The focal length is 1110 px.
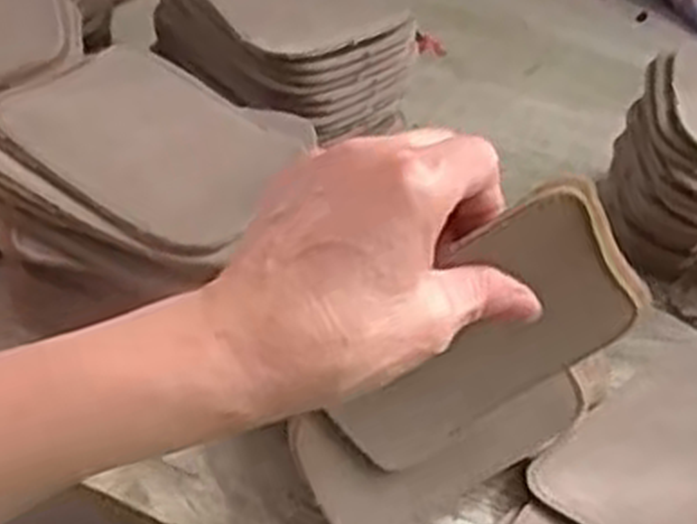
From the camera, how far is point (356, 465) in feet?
1.40

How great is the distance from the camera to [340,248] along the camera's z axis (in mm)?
337

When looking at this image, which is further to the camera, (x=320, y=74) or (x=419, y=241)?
(x=320, y=74)

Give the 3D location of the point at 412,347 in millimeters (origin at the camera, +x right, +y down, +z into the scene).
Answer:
(20, 27, 345)

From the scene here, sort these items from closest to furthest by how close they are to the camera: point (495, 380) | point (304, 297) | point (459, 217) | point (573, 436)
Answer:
point (304, 297) < point (459, 217) < point (495, 380) < point (573, 436)

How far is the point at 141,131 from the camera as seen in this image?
482 mm

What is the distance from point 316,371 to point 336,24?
0.824 ft

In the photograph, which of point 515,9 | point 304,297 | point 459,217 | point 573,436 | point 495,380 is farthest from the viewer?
point 515,9

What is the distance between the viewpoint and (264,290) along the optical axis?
333 mm

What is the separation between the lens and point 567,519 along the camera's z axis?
0.46 meters

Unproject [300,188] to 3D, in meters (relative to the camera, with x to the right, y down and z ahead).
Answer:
(-0.015, -0.024, 0.358)

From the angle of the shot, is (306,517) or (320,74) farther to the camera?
(320,74)

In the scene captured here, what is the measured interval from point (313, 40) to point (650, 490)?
25.2 cm

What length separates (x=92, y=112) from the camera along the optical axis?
0.48 metres

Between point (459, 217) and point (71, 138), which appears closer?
point (459, 217)

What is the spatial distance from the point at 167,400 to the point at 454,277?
108mm

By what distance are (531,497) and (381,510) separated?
0.07 metres

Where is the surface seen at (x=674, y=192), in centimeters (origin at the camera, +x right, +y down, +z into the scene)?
(15.3, -3.3, 52.4)

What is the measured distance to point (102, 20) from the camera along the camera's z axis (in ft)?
1.95

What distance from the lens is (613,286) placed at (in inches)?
16.34

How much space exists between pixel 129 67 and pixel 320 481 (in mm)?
211

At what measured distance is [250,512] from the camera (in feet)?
1.52

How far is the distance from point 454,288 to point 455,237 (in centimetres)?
2.2
